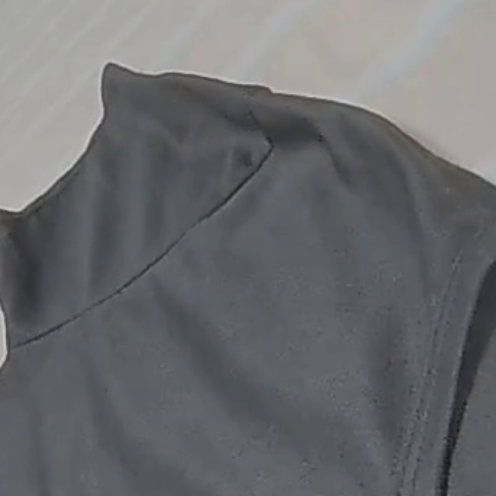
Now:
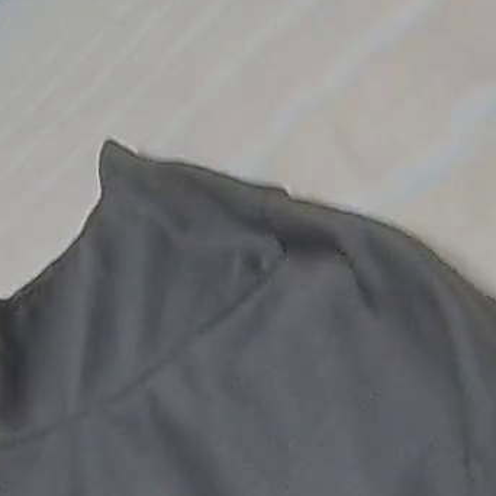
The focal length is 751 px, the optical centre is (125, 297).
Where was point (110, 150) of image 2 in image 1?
[111, 72]
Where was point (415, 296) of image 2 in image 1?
[382, 165]
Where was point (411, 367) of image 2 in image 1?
[380, 227]
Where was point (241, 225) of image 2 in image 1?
[232, 126]
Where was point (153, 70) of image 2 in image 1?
[150, 0]
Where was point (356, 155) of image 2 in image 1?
[334, 58]
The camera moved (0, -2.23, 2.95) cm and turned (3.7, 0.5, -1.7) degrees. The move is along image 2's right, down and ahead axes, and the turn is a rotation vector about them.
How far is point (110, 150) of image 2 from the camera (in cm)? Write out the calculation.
Match in image 1: (111, 72)
Lens distortion: too large to triangulate
Depth ~ 37.7 cm
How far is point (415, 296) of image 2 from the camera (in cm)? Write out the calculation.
Match in image 1: (382, 165)
Lens distortion: too large to triangulate
Depth ~ 18.5 cm
